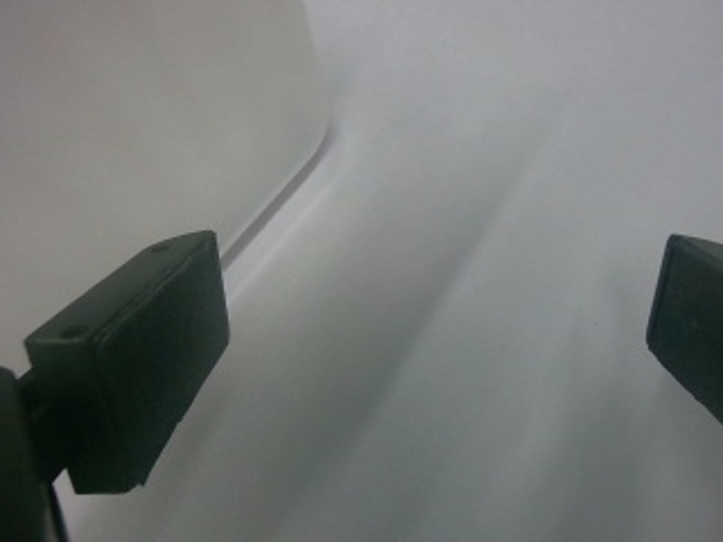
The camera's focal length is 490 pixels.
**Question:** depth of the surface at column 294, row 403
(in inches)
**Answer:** 4.7

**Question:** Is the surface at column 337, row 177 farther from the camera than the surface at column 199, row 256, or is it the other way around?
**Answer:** surface at column 337, row 177

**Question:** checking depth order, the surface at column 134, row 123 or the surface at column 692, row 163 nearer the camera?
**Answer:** surface at column 134, row 123

